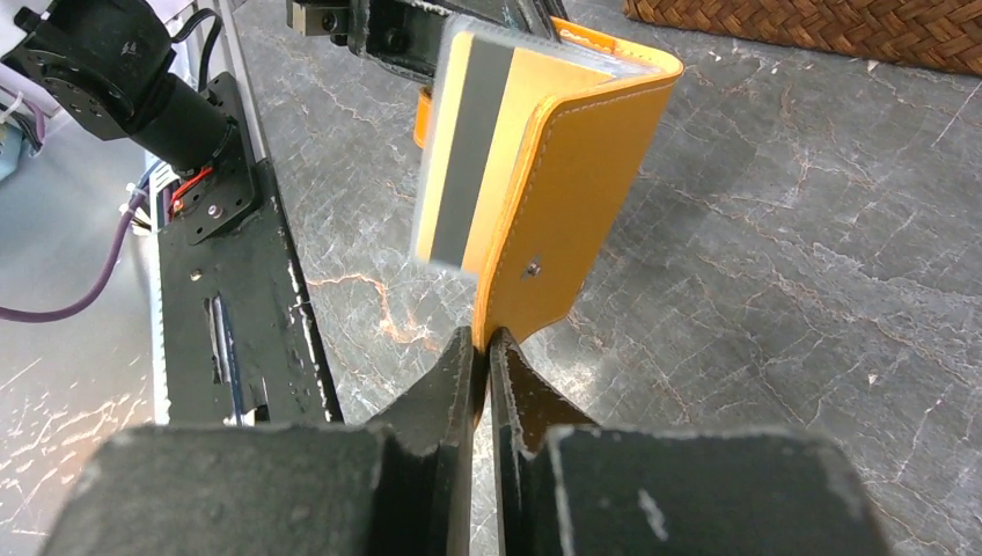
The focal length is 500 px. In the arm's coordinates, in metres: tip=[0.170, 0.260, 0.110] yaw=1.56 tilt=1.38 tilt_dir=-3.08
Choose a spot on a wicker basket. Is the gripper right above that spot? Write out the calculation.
Wicker basket: pixel (904, 31)
Going straight down, the gripper lands at: (565, 408)
Error right in the picture ≈ 0.173 m
Error up in the picture ≈ 0.147 m
Picture right, in the arm's axes = (cos(yaw), sin(yaw)) = (cos(1.56), sin(1.56)) = (0.011, 1.000)
Picture up, in the arm's axes = (-sin(yaw), cos(yaw)) = (-1.000, 0.011)
Move = error right * picture right + error up * picture up = 0.173 * (0.011, 1.000) + 0.147 * (-1.000, 0.011) = (-0.145, 0.175) m
Goal = tip + move = (0.170, 0.260) + (-0.145, 0.175) = (0.025, 0.435) m
Distance to move = sqrt((-0.145)^2 + 0.175^2) = 0.227 m
Lined up (within 0.02 m)? 0.227 >= 0.02, so no
